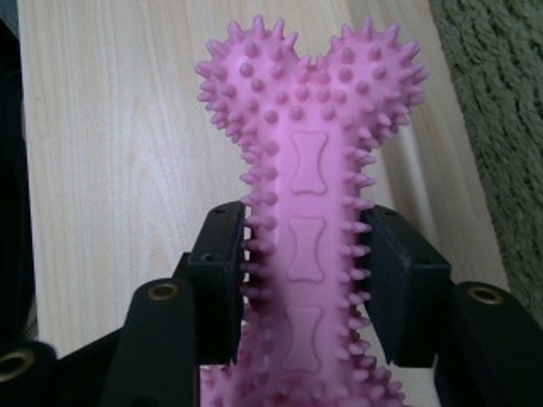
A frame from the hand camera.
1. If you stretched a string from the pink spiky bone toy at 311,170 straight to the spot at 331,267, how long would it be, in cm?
2.0 cm
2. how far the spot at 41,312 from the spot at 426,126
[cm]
22.5 cm
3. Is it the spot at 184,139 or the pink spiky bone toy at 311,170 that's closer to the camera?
the pink spiky bone toy at 311,170
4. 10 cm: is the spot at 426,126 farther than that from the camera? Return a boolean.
true
